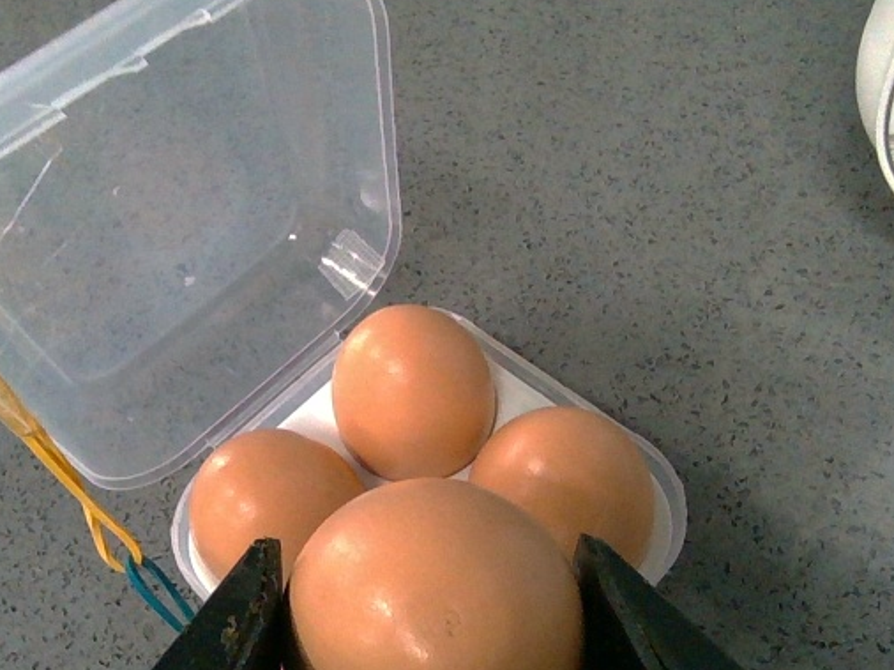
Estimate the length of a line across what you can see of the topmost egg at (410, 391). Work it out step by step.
Real size ≈ 4.1 cm
Opposite edges: (332, 397), (493, 385)
Size in pixels = sqrt((493 - 332)^2 + (397 - 385)^2) = 161 px
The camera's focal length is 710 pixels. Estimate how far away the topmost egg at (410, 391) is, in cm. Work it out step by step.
Distance from the camera = focal length * real size / size in pixels = 710 * 4.1 / 161 = 18.1 cm
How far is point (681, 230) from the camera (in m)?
0.255
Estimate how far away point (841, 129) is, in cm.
26.8
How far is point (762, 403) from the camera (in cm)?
21.6
